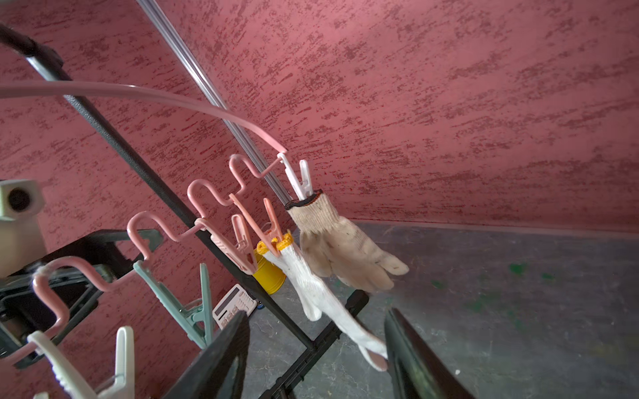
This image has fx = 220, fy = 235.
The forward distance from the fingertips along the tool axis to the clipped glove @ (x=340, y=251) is 19 cm.
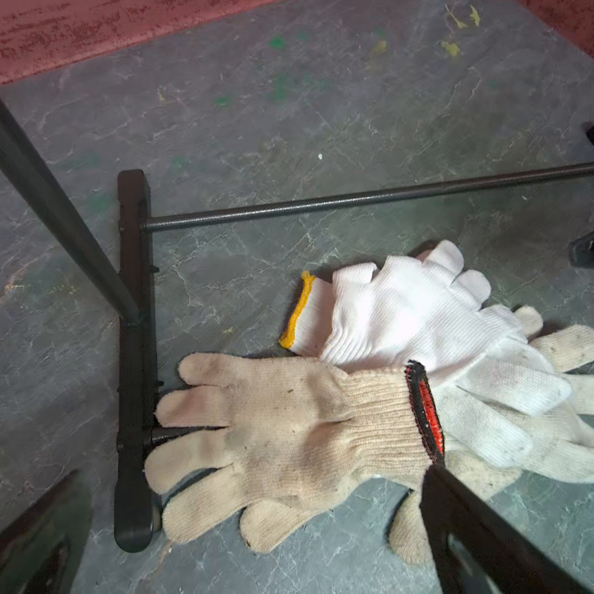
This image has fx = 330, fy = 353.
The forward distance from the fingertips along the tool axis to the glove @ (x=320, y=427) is 12 cm.
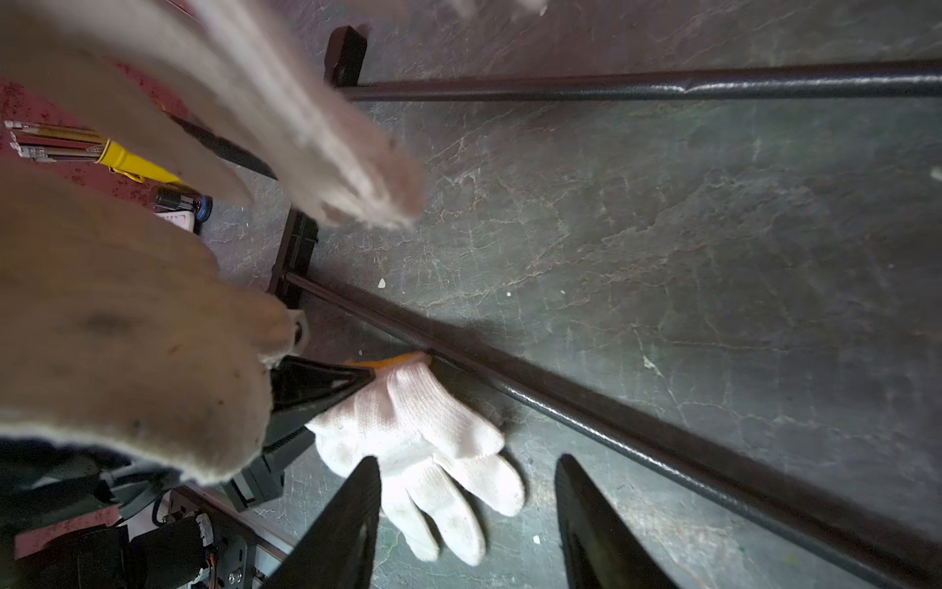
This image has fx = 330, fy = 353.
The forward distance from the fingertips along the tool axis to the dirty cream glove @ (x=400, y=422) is 9 cm.
